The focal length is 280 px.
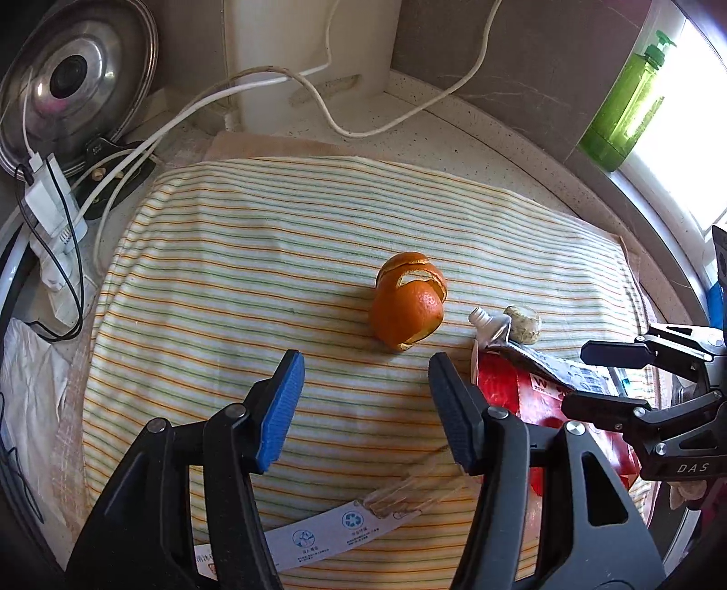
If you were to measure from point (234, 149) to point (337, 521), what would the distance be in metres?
0.325

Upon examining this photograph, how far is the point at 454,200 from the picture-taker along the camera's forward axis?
0.253 metres

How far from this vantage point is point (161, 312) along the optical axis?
0.533 ft

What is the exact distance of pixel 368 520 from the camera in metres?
0.115

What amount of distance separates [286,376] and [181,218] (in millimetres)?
188

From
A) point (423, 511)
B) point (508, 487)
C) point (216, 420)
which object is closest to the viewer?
point (508, 487)

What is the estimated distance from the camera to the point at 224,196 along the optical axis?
0.696ft

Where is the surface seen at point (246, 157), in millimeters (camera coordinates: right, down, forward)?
(-118, -131, 241)

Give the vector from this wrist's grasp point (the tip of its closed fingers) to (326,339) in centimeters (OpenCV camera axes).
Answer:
(-2.4, -0.2, 4.4)

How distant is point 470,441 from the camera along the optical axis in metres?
0.066

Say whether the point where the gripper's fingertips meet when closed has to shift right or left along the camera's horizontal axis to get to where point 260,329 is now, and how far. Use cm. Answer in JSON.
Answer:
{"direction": "left", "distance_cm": 6.6}

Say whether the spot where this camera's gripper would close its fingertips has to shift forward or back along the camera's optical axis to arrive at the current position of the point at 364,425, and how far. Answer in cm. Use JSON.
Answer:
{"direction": "forward", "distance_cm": 2.2}

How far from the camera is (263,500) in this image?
0.120 m

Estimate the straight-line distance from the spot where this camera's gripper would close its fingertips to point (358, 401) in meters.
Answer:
0.044

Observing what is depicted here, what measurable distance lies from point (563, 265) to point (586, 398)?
179 mm

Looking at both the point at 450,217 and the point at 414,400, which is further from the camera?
the point at 450,217

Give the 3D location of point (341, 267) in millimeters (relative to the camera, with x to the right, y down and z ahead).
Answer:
(-17, -15, 200)

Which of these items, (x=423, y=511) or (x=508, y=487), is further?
(x=423, y=511)

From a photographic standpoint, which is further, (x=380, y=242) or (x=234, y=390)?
(x=380, y=242)

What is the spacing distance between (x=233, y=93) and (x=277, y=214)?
11.5 cm

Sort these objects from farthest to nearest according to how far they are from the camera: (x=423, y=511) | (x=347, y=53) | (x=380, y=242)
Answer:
(x=347, y=53) > (x=380, y=242) > (x=423, y=511)

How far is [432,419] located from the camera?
0.159m

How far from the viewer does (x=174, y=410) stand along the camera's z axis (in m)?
0.134

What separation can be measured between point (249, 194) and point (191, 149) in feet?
0.427

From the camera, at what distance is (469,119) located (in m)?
0.347

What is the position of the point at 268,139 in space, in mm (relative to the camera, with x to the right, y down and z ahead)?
(-101, -157, 253)

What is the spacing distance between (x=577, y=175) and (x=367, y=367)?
39.7 cm
